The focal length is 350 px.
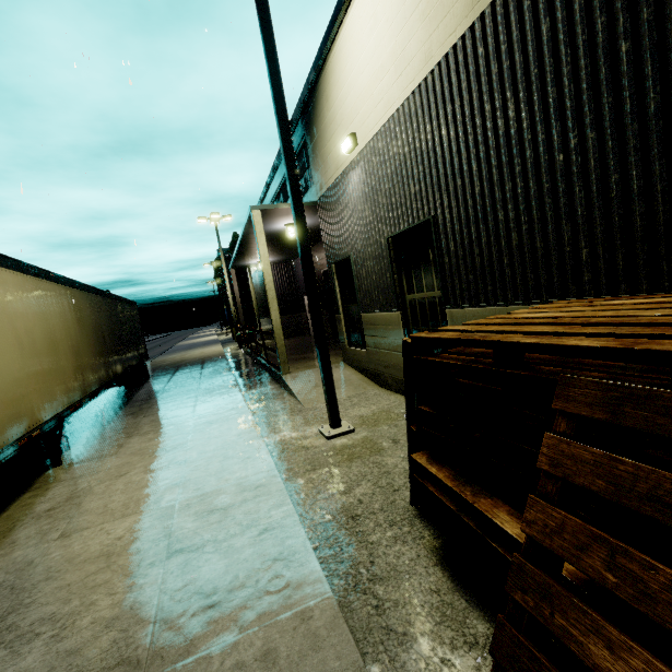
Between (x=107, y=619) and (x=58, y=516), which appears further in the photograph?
(x=58, y=516)

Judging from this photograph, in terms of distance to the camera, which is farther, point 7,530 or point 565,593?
point 7,530

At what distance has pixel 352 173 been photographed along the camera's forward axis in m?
8.00

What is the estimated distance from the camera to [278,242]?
1539cm

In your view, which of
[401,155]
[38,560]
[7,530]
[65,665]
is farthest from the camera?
[401,155]

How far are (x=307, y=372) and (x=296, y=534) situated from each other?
7.29 metres

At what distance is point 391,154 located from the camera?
6382 mm

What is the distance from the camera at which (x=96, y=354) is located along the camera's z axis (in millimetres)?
9191

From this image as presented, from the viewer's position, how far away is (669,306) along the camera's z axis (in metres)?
2.29

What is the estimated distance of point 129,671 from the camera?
2.26 meters

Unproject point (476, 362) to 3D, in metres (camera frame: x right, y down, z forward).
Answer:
(1.00, 0.18, 2.46)

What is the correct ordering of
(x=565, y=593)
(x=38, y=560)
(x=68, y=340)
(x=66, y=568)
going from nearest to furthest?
1. (x=565, y=593)
2. (x=66, y=568)
3. (x=38, y=560)
4. (x=68, y=340)

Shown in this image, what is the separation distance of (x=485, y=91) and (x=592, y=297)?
2820 millimetres

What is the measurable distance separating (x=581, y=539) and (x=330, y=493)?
3.30 meters

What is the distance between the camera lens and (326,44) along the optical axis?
770 cm

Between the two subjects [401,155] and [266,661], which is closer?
[266,661]

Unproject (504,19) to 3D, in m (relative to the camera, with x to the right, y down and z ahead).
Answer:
(1.87, -3.52, 3.84)

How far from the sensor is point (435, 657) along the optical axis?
224 centimetres

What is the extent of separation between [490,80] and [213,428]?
710cm

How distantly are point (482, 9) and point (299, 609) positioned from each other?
6.30m

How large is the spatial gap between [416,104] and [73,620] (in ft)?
23.8

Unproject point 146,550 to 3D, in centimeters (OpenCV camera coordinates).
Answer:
(-186, 210, 347)

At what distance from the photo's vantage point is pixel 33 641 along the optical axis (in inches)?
103
